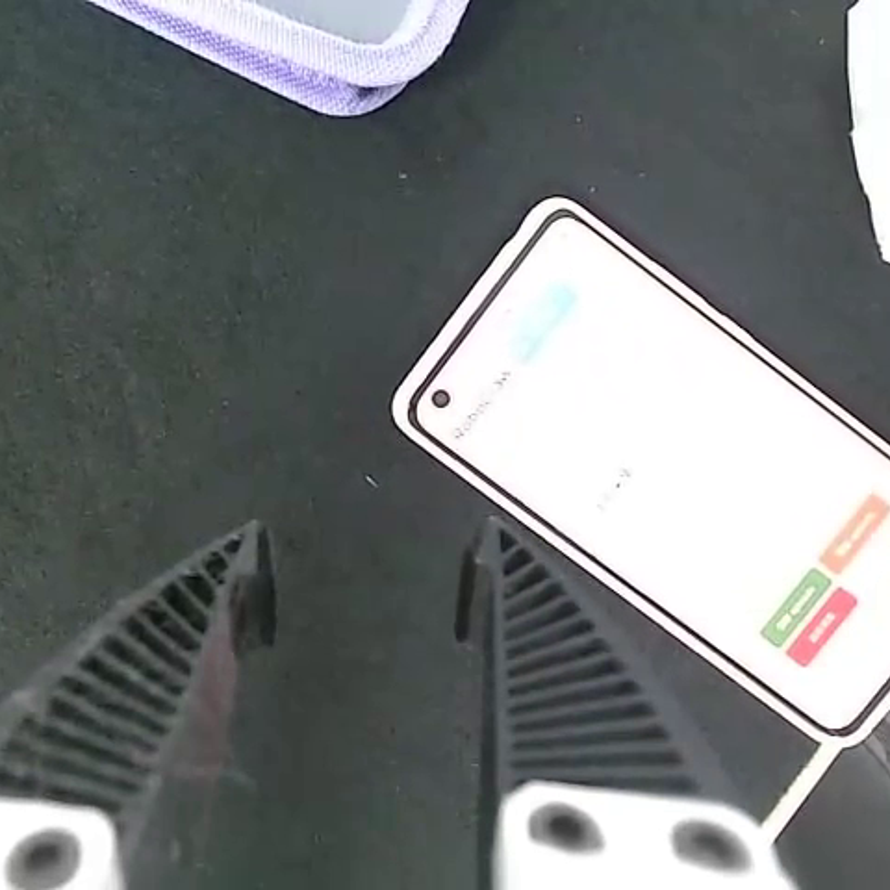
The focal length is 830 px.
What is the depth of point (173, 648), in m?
0.103
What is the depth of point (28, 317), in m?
0.235
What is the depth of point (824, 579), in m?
0.238
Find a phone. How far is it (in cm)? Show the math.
Position in the image: (672, 538)
Opposite edges: (613, 589), (783, 362)
Size in pixels = √((783 − 613)² + (589 − 362)²) = 284 px
True size ≈ 7.9 cm
Depth = focal length × true size ÷ size in pixels = 830 × 7.9 ÷ 284 = 23.1 cm
